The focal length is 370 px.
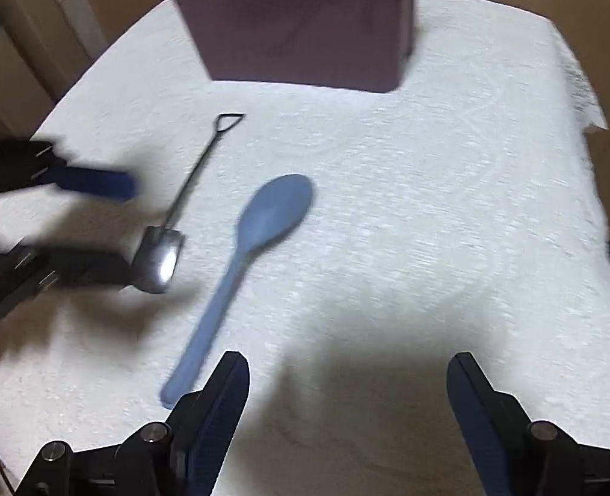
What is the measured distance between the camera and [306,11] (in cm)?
21.5

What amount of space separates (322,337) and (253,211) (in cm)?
8.0

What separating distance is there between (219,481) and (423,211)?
18.4 centimetres

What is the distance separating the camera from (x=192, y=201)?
0.242 metres

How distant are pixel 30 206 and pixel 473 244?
1.240 feet

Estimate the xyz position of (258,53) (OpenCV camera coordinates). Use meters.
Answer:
(-0.040, -0.153, 0.265)

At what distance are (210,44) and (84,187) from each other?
0.164 metres

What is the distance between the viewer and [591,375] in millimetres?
140

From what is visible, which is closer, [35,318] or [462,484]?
[462,484]

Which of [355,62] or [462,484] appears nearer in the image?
[462,484]

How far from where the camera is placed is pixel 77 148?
0.312 metres

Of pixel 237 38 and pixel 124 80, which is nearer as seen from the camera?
pixel 237 38

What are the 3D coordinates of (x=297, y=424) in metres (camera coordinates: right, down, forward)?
(-0.005, 0.083, 0.163)

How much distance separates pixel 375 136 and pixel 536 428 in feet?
0.687

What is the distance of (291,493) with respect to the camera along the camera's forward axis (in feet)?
0.482

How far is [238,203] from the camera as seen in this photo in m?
0.233

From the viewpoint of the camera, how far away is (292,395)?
0.170 m

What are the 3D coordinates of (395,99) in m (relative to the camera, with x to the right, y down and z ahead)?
(0.065, -0.110, 0.254)

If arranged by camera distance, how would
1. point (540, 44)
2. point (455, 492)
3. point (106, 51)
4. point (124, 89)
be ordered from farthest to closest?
point (106, 51) → point (124, 89) → point (540, 44) → point (455, 492)

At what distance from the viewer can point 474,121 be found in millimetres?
232

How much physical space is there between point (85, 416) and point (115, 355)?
46mm

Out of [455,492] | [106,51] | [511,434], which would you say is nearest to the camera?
[511,434]

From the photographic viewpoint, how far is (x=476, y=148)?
0.720 ft
